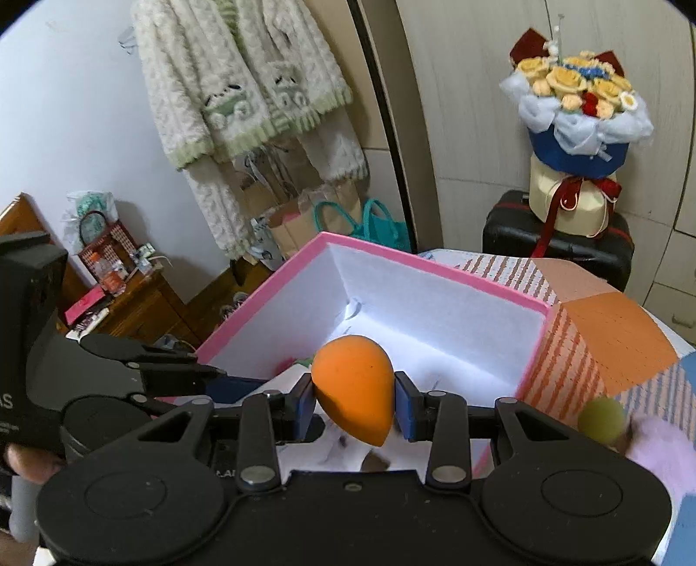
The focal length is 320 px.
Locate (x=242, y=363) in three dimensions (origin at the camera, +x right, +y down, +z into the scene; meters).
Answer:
(-0.094, 0.047, 0.266)

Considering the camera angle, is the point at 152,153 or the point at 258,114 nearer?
the point at 258,114

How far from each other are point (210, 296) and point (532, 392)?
158.4 cm

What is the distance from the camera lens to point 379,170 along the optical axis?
1.101 meters

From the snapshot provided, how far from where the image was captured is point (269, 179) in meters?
1.354

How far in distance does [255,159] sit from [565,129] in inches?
49.69

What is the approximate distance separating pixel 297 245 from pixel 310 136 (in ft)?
1.216

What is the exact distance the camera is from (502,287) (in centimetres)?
19.1

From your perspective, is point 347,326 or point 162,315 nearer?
point 347,326

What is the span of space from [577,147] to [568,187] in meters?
0.133

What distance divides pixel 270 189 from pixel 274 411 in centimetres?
143.5

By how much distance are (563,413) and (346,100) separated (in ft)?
3.047

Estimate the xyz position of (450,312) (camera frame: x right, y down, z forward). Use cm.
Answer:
(7.7, 0.3, 24.7)

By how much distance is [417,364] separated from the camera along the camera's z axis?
0.294 m

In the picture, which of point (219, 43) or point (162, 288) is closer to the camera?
point (219, 43)

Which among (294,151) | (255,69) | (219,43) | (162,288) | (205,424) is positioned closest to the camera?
(205,424)

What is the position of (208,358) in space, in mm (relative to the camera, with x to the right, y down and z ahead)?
(-113, 39, 237)

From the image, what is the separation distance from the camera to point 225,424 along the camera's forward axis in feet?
0.276

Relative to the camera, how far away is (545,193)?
0.509 metres

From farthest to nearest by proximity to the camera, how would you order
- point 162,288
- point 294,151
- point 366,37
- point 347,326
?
1. point 294,151
2. point 162,288
3. point 366,37
4. point 347,326

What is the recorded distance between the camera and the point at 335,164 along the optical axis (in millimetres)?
1044

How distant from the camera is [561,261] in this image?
0.363m

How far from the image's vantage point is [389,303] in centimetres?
30.1
